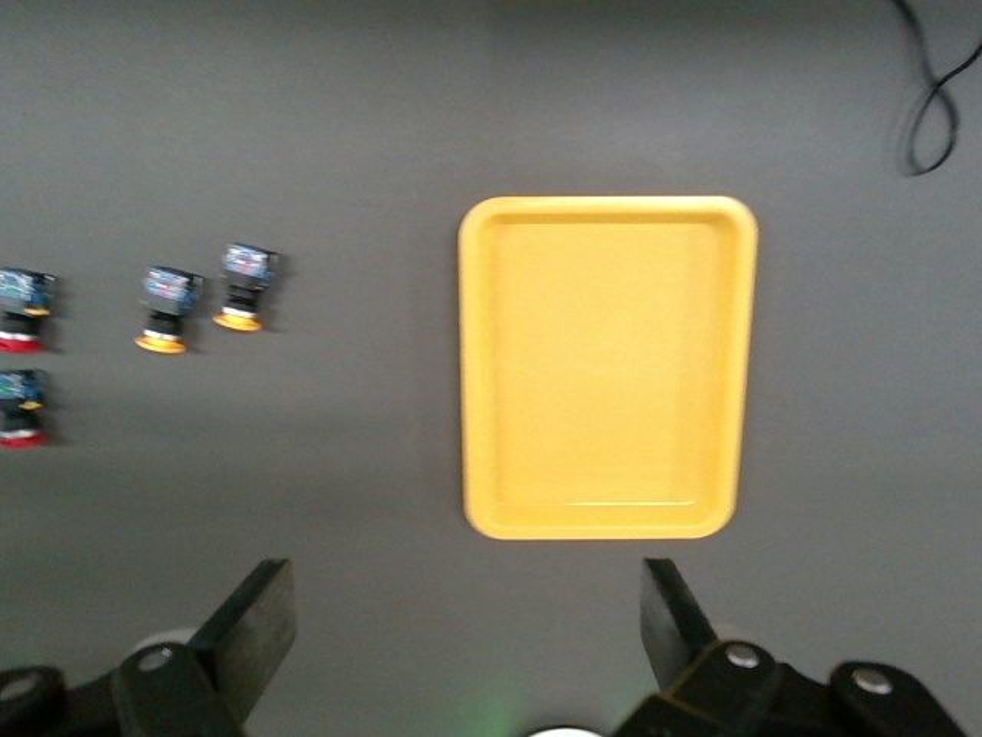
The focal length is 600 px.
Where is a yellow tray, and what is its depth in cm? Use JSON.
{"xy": [605, 306], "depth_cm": 57.3}
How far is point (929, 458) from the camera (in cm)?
60.6
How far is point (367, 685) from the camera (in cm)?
67.9
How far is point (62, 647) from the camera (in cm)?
67.4
